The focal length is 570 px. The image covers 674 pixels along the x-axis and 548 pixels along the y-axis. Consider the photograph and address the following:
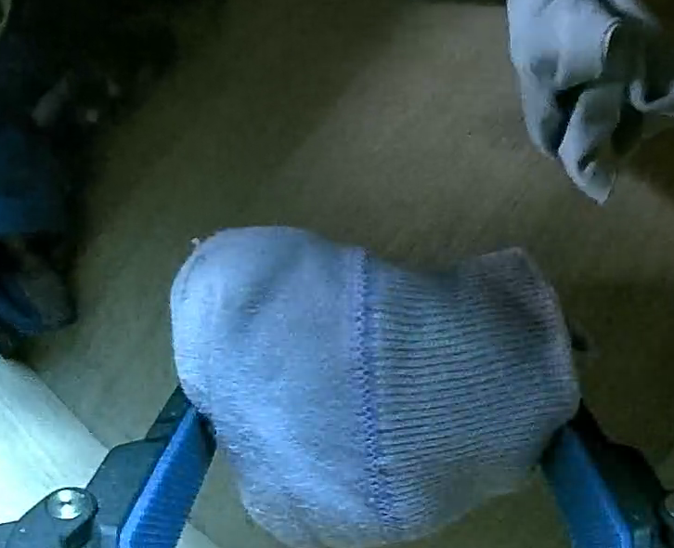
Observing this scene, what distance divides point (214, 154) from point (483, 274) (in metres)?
0.120

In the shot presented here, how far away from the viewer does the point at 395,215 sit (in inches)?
7.16

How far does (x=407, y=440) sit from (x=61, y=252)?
16.0 centimetres

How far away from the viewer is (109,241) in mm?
195

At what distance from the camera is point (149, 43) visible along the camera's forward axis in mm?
193

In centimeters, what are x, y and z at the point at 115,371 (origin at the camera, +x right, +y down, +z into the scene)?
(-8.0, 3.6, 19.5)

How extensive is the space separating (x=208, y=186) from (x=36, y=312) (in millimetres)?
77

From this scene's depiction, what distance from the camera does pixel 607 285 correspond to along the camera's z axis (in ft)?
0.559

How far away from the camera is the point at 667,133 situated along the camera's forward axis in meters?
0.170

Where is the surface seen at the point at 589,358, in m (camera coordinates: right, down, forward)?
(0.080, 0.028, 0.170)

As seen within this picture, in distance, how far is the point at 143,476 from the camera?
0.082m

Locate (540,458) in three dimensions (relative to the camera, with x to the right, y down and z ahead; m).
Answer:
(0.039, 0.036, 0.101)

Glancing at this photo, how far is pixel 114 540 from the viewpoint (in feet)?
0.228

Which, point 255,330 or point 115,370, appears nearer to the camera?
point 255,330

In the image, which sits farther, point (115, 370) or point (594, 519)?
point (115, 370)

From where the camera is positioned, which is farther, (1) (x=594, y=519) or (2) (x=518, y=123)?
(2) (x=518, y=123)

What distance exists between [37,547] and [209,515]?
133 millimetres

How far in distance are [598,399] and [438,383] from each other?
10.4 centimetres

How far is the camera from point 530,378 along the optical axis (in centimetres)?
9.5

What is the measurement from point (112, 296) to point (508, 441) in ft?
0.494

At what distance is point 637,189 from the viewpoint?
17.1 cm
